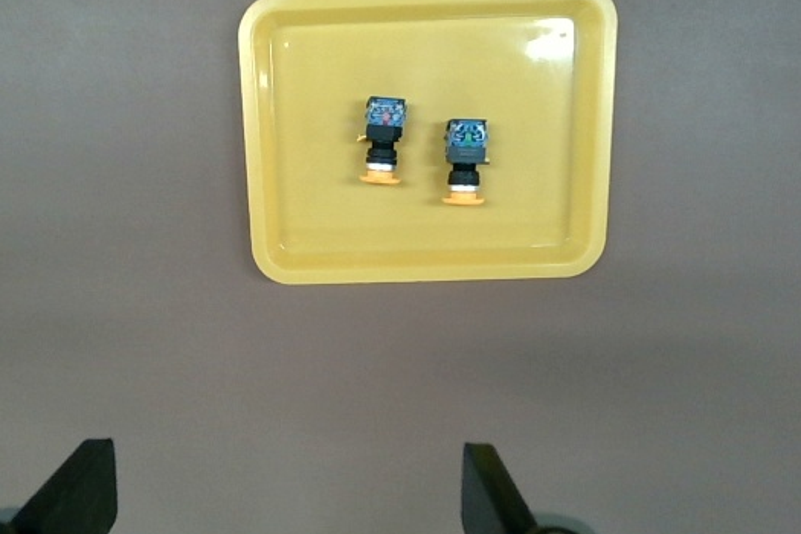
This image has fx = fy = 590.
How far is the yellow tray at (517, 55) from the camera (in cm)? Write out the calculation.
Actual size ≈ 33.2 cm
Edge pixels: (245, 138), (611, 128)
Size in pixels = √((611 - 245)² + (138 - 128)²) = 366 px
Distance from the camera = focal length · actual size / size in pixels = 590 · 33.2 / 366 = 53.5 cm
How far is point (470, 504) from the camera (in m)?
0.14
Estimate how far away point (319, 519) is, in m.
0.65
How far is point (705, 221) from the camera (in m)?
0.57
